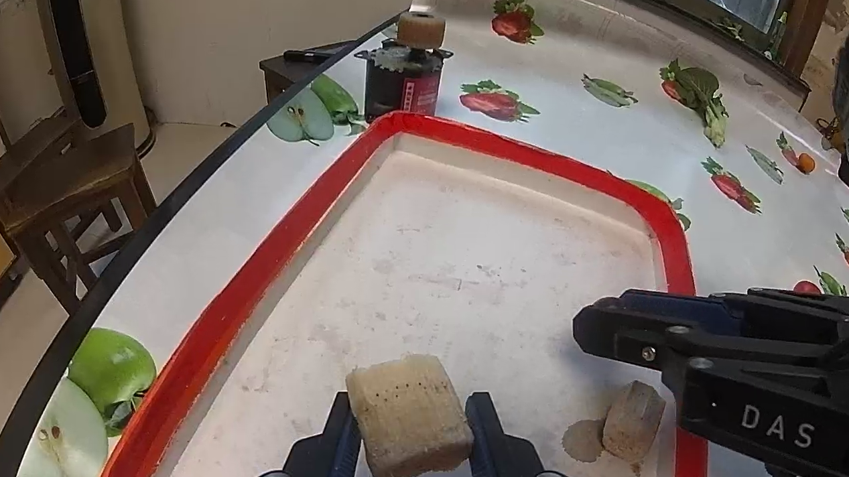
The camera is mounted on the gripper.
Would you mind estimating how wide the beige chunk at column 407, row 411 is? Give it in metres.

0.028 metres

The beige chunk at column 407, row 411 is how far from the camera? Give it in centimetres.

10.7 centimetres

